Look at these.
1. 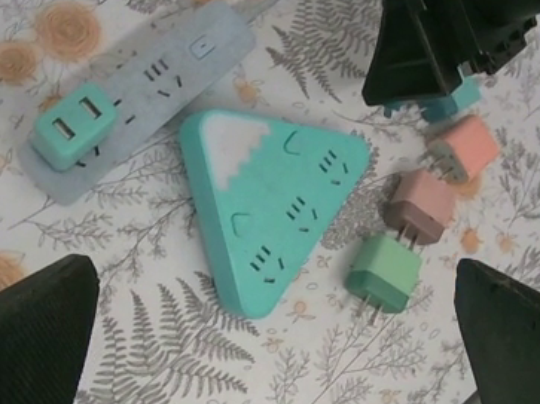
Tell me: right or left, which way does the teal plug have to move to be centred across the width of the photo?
Right.
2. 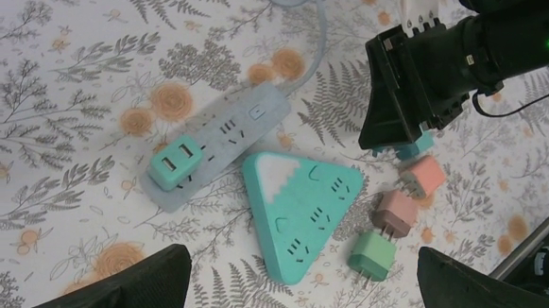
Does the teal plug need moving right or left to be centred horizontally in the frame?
Right.
